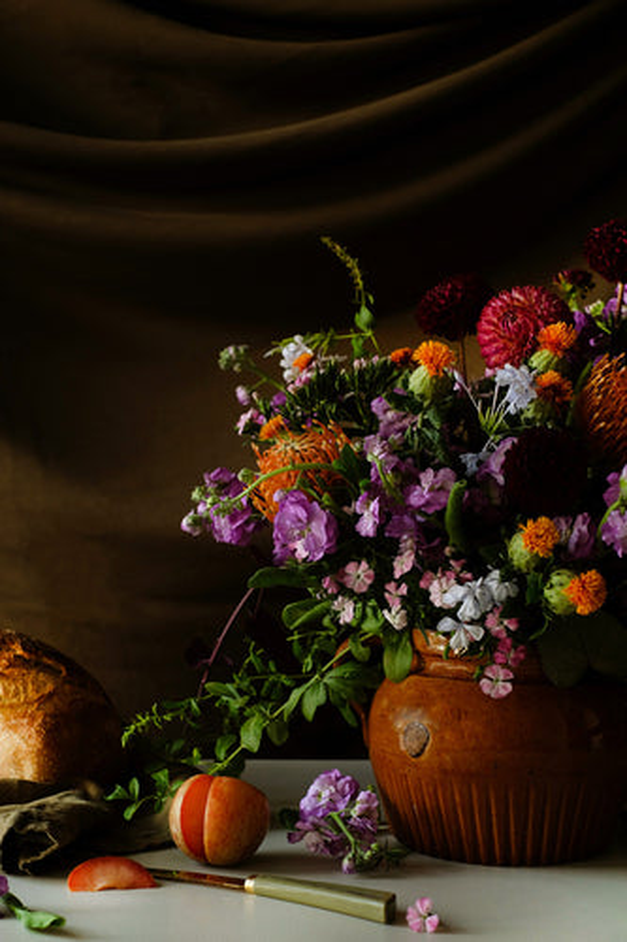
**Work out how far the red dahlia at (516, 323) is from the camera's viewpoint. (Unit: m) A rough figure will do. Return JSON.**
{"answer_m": 1.3}

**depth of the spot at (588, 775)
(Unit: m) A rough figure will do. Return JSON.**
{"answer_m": 1.3}

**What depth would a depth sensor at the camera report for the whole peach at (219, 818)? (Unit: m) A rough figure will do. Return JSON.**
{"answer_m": 1.3}

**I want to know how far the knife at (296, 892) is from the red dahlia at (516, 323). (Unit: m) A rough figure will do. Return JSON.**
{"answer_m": 0.4}

